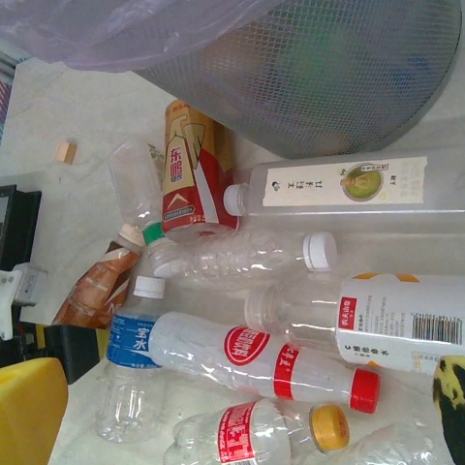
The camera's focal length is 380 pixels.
Is the sign of range_to(the blue-label bottle at <130, 339>) minus range_to(the white-label bottle at <421, 321>) positive or negative?
=> positive
To set a sponge in the opposite half of the image from the part of the bin at <325, 67>, should the robot put it in the left or right half?
=> left
To have a horizontal scan of the image reach the blue-label bottle at <130, 339> before the white-label bottle at <421, 321>, should it begin at the right or left edge?
=> left
If the white-label bottle at <421, 321> were picked up and set down right beside the blue-label bottle at <130, 339>, would it have moved mostly away from the camera or toward the camera?
=> away from the camera
If this photo were placed immediately to the right of another photo, would the white-label bottle at <421, 321> be closer to the join than to this photo's outer edge?
=> no
To reach the blue-label bottle at <130, 339> from the image centre, should the gripper move away from or towards the image's left edge?
=> towards
